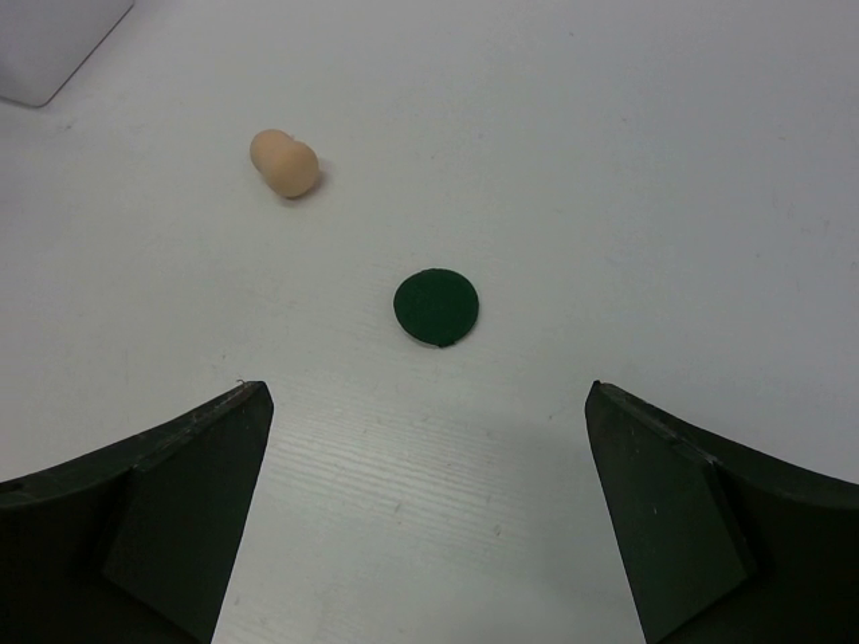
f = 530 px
(1) What's the distance between the gripper's fingertips and the sponge? (Unit: centimeters)
Solution: Roughly 25.2 centimetres.
